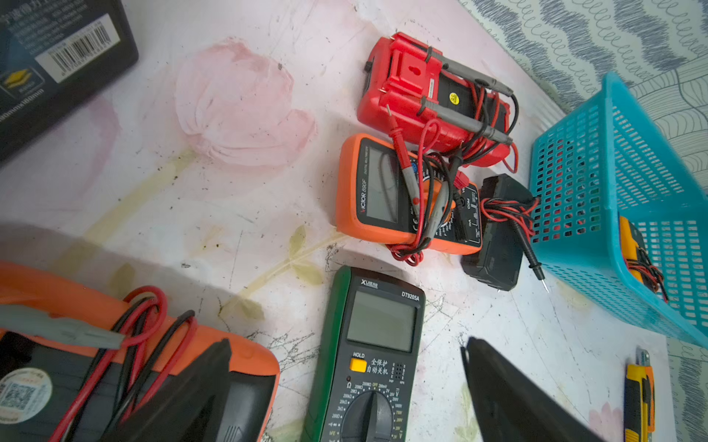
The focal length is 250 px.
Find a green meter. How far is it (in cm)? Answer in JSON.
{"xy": [362, 389], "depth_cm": 18.7}
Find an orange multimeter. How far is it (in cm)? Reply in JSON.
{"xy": [374, 207], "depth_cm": 19.8}
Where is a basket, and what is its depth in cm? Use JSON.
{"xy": [608, 169], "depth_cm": 26.3}
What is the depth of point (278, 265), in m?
0.202
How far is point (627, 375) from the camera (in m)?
0.411
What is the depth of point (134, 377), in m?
0.117
